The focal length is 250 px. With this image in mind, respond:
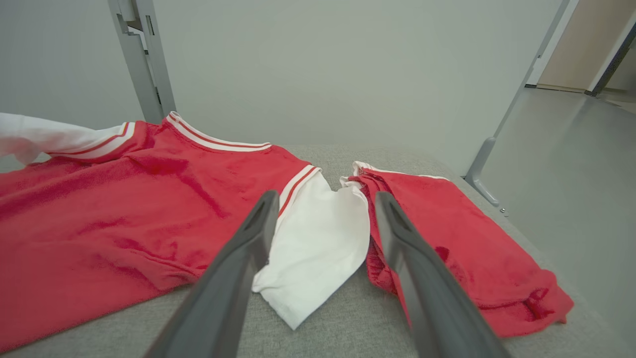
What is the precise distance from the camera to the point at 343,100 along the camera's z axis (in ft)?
2.136

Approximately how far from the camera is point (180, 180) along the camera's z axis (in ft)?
0.870

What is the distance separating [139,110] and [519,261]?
726mm

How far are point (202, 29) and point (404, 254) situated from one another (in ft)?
1.984

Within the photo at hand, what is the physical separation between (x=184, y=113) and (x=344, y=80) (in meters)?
0.404

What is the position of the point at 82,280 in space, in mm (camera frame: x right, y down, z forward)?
(-162, 72, 164)

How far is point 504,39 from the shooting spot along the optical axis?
25.62 inches

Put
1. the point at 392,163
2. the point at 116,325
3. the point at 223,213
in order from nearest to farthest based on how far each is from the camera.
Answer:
the point at 116,325, the point at 223,213, the point at 392,163

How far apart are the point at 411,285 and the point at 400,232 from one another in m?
0.017

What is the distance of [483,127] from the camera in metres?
0.803

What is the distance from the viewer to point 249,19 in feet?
1.682

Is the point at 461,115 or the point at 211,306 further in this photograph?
the point at 461,115

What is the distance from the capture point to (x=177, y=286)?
174mm

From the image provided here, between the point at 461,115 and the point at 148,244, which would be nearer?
the point at 148,244

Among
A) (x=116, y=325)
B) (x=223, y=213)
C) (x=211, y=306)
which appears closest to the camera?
(x=211, y=306)

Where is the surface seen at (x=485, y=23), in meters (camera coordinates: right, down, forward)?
(0.438, -0.396, 0.615)

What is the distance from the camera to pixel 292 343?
15.5 centimetres

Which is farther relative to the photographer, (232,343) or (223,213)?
(223,213)

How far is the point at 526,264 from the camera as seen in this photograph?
0.181m

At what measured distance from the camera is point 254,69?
57.0 cm

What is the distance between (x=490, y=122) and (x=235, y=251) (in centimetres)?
96.4

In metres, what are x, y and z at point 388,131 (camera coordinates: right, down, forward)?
(0.216, -0.137, 0.733)

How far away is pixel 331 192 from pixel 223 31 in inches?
18.36
